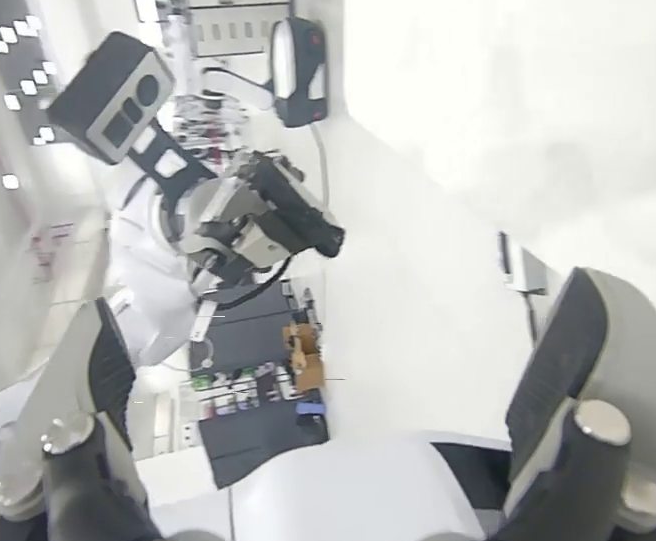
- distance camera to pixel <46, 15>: 629.0 centimeters
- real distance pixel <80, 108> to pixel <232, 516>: 32.6 centimeters
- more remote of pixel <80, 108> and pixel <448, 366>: pixel <448, 366>
